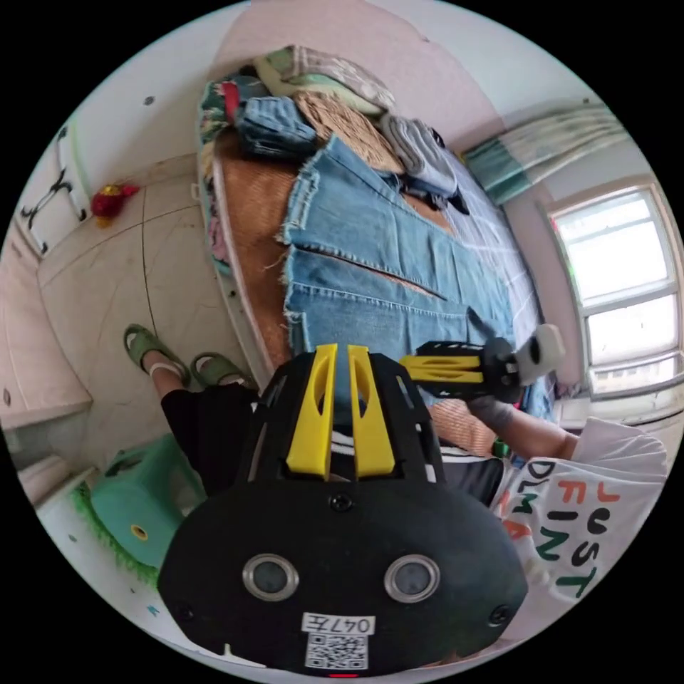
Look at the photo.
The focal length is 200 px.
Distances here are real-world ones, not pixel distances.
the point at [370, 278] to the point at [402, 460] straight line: 16.4 in
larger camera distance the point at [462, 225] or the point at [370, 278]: the point at [462, 225]
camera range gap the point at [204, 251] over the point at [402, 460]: 29.8 in
